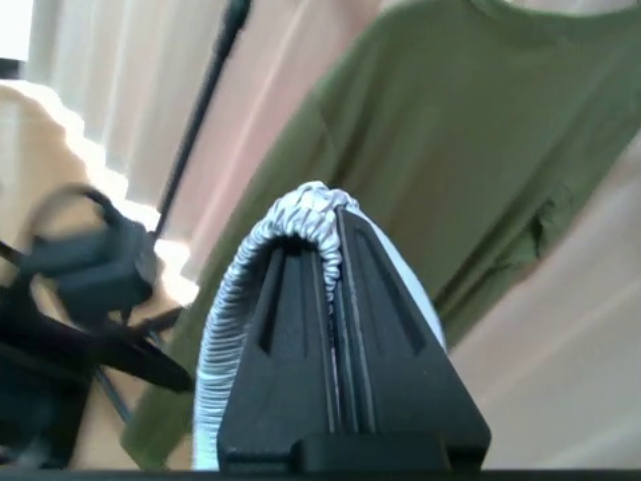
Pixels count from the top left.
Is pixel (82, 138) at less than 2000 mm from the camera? yes
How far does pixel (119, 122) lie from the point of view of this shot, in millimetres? 1134 mm
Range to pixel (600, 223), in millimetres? 622 mm
